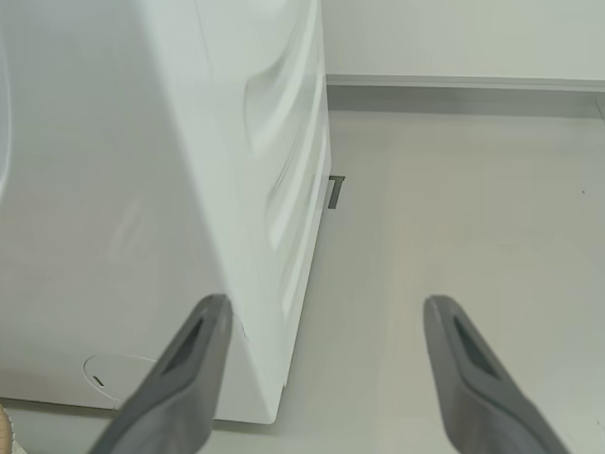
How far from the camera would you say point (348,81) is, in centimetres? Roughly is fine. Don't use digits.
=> Ninety-three centimetres
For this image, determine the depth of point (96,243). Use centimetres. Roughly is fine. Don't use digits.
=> Thirty-two centimetres
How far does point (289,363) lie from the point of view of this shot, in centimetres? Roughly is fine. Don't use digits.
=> Fifty-three centimetres
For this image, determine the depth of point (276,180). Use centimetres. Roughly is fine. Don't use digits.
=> Forty-six centimetres
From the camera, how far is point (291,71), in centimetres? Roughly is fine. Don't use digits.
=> Fifty-two centimetres
